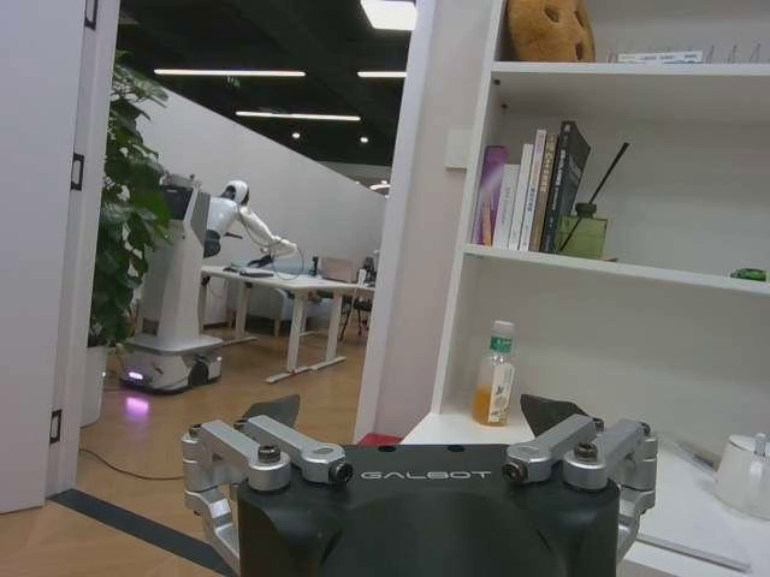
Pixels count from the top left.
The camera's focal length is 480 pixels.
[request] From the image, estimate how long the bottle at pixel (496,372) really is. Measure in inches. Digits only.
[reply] 7.9
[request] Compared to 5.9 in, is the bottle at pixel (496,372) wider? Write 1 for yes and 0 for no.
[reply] 0
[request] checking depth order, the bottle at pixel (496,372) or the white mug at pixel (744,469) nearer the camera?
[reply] white mug
